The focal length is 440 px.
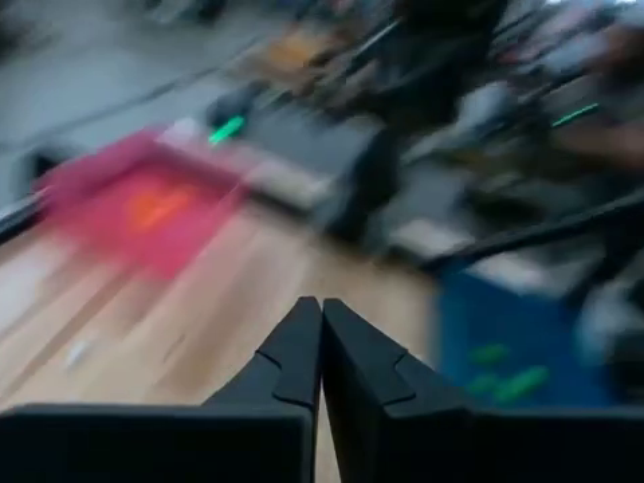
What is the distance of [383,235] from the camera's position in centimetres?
71.7

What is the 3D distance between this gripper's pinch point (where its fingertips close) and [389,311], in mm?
508

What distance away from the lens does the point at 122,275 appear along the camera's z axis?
1.568ft

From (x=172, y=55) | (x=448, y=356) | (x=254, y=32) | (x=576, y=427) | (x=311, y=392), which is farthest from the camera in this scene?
(x=254, y=32)

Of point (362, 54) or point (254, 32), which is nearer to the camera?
point (362, 54)

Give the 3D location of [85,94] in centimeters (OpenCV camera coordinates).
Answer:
(-166.0, -103.1, 290.5)

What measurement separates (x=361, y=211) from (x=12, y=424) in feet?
2.154

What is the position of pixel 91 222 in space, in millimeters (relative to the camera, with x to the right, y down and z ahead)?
(-262, -22, 473)

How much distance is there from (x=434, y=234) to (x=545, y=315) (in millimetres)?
240

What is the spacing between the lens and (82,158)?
53.0 centimetres

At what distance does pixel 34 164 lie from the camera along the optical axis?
554 mm

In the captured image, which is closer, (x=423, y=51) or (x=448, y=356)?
(x=423, y=51)

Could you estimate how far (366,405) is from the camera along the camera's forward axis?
0.067 meters

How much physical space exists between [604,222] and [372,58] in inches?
17.82

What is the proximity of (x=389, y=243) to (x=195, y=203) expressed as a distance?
314mm

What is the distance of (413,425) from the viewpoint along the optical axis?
2.03 inches

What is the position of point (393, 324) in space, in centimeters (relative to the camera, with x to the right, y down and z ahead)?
(9.3, 10.9, 58.4)

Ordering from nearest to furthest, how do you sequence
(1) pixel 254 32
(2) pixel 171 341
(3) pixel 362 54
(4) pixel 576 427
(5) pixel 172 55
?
(4) pixel 576 427 < (3) pixel 362 54 < (2) pixel 171 341 < (5) pixel 172 55 < (1) pixel 254 32

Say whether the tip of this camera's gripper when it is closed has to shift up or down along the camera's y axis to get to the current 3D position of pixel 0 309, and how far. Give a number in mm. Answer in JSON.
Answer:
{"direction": "down", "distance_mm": 44}

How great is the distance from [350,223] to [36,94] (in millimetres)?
2886

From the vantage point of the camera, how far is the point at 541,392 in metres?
0.569

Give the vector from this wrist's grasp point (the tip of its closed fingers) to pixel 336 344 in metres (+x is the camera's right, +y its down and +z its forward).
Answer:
(0.002, -0.001, -0.028)

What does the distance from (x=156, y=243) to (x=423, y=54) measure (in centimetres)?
32.6

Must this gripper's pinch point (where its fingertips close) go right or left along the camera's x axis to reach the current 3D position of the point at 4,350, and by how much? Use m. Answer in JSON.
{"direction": "left", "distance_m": 0.276}

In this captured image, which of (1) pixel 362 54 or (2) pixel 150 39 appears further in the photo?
(2) pixel 150 39

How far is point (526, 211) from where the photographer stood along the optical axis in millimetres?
1993

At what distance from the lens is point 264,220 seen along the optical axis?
0.684 m
